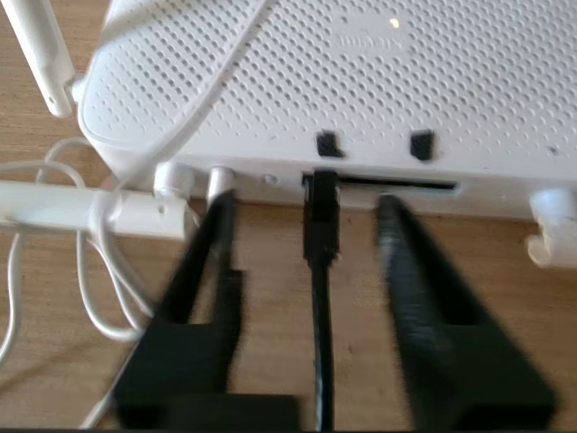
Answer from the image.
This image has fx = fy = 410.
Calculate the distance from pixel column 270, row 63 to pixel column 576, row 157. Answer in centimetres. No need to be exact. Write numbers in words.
Ten centimetres
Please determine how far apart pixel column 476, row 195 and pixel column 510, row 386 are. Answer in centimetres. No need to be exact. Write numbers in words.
Eight centimetres
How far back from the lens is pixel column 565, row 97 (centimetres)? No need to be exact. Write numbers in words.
Thirteen centimetres
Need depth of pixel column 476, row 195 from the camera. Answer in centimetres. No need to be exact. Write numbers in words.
Fourteen centimetres
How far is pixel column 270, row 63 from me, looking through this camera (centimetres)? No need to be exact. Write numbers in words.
Fourteen centimetres
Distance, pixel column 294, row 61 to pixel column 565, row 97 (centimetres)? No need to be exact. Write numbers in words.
Nine centimetres
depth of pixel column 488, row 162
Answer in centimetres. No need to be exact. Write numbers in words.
Thirteen centimetres
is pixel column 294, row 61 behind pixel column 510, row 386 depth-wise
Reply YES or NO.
YES
